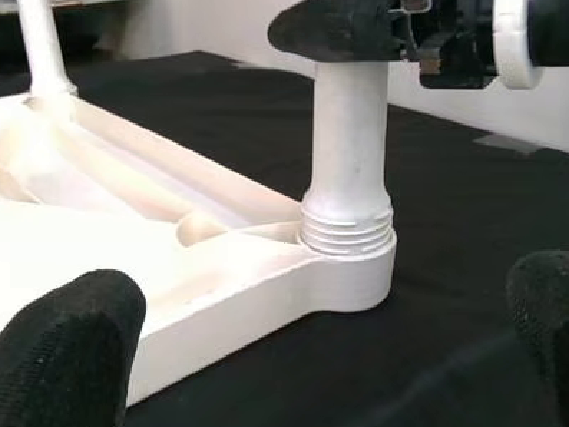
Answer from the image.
(1) If I'm looking through this camera, how far away is pixel (469, 320), in millimetres?
Solution: about 318 mm
(2) I'm checking: pixel (52, 88) further than 300 mm from the camera?
Solution: yes
(3) So is pixel (397, 294) further from the camera than 800 mm, would you say?
Solution: no
(4) Checking: how far is pixel (357, 145) from my camera right now, in millimetres?
Solution: about 299 mm
(5) How far from the camera would you say pixel (303, 231) is, in millimetres?
Solution: about 325 mm
